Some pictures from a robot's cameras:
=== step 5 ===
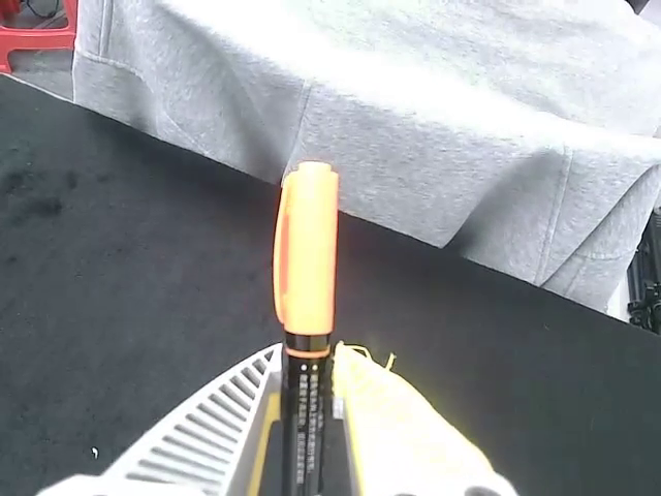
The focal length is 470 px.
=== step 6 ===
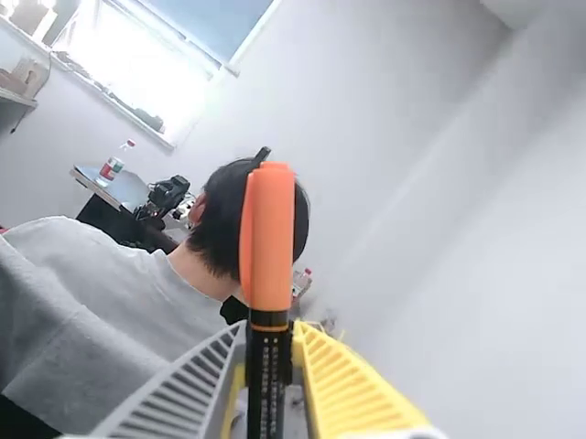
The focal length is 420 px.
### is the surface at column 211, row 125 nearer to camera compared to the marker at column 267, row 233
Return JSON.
{"estimate": false}

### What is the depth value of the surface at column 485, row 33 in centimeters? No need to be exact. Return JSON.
{"estimate_cm": 195}

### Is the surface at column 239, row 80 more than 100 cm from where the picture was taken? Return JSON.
{"estimate": true}

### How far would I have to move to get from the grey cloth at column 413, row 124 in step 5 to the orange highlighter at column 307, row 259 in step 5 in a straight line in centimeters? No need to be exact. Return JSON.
{"estimate_cm": 26}

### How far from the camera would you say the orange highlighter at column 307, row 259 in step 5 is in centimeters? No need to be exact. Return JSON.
{"estimate_cm": 12}

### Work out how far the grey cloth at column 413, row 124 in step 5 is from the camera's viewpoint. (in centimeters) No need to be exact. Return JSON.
{"estimate_cm": 35}

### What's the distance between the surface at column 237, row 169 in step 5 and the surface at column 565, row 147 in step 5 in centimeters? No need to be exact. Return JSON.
{"estimate_cm": 27}

